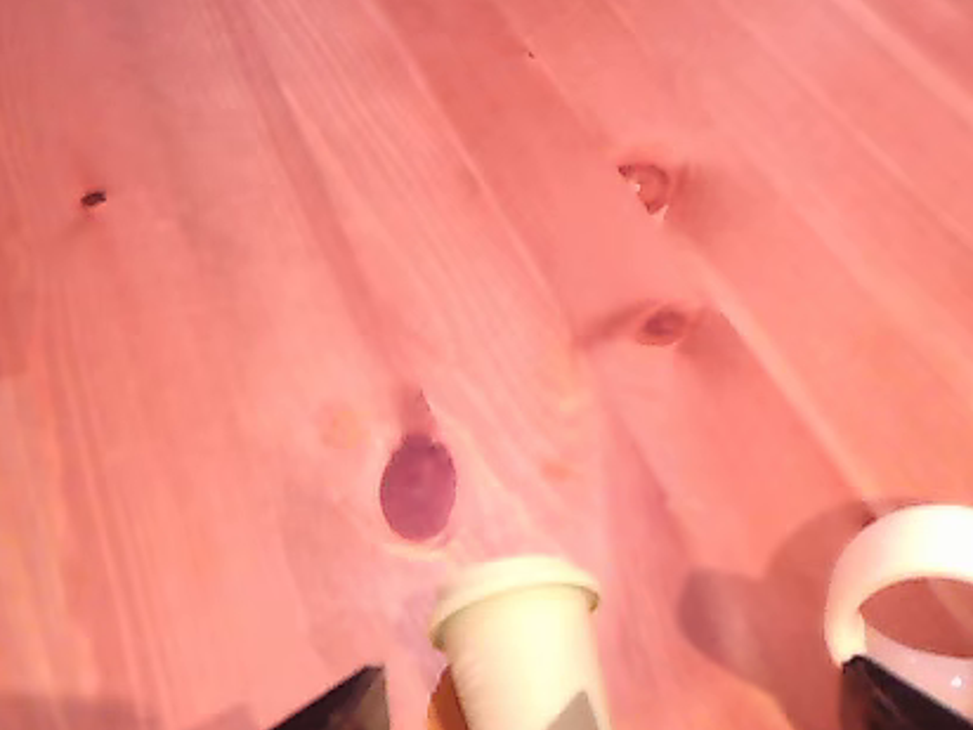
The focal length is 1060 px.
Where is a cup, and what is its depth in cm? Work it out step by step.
Location: (508, 627)
Endpoints: (457, 689), (601, 675)
Size in pixels = sqrt((601 - 457)^2 + (689 - 675)^2) = 145 px
Real size ≈ 2.8 cm
Distance = focal length * real size / size in pixels = 1060 * 2.8 / 145 = 20.5 cm
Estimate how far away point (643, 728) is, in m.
0.226
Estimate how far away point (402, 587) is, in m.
0.245
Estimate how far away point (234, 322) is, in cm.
29.7
